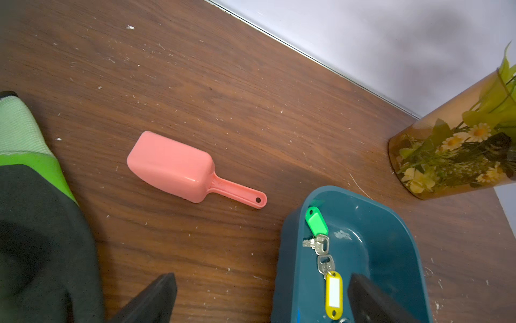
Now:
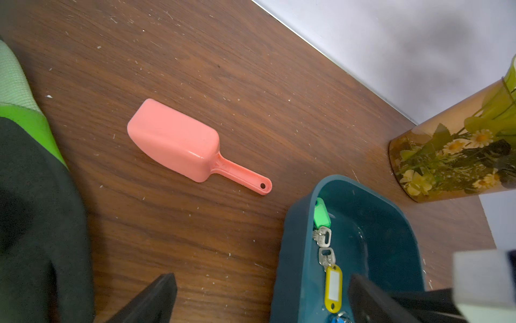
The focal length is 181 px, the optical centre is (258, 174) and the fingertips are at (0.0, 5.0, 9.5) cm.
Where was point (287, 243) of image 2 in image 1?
[283, 255]
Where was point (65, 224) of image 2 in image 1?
[78, 255]
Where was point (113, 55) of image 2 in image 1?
[112, 92]
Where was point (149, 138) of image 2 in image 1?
[147, 168]
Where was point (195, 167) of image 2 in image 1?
[192, 190]
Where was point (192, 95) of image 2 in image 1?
[186, 120]
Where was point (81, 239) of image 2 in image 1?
[92, 267]
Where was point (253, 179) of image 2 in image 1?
[248, 194]
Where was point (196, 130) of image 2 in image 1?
[190, 156]
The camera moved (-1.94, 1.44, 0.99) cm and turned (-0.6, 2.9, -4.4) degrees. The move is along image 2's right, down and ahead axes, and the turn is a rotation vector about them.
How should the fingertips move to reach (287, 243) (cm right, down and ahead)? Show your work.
Same point in image 1: (283, 255)
Lens distortion: small
Corrected for the turn = (283, 255) rotated by (0.6, -2.9, 4.4) degrees = (267, 254)
Disparity in x = 267 − 287 = -20 px
Pixels from centre = 267 − 258 = 9 px
Depth = (focal length × move right − pixels from centre × move ahead) ÷ disparity = (181 × (-1.94) − 9 × 0.99) ÷ (-20) = (-351.14 − 8.91) ÷ (-20) = -360.05 ÷ (-20) = 18.0 cm
Right of the camera ≈ 2.9 cm
Down from the camera ≈ 6.4 cm
Offset = (right, down, depth) − fingertips = (2.9, 6.4, 18.0) − (0.0, 5.0, 9.5) = (2.9, 1.4, 8.5) cm
Would closing now pinch that exact spot? no
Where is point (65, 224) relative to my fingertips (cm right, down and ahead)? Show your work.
Same point in image 1: (78, 255)
Lens distortion: small, but non-square pixels can throw off triangulation
Depth by eye ≈ 12.9 cm
Right of the camera ≈ -13.8 cm
Down from the camera ≈ 3.3 cm
Offset = (right, down, depth) − fingertips = (-13.8, 3.3, 12.9) − (0.0, 5.0, 9.5) = (-13.8, -1.7, 3.4) cm
Would closing now pinch that exact spot? no
